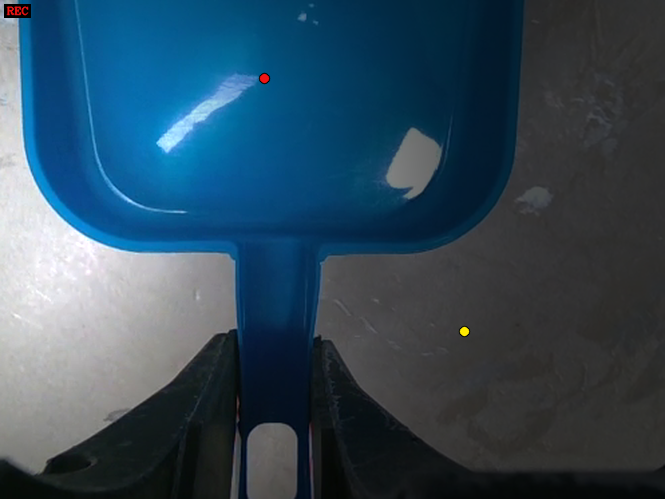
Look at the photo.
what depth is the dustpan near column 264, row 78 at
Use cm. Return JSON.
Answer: {"answer_cm": 15.2}
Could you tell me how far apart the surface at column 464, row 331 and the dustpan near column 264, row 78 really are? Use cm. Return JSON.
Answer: {"answer_cm": 10.1}
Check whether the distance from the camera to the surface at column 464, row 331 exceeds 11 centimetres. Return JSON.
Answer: {"answer": true}
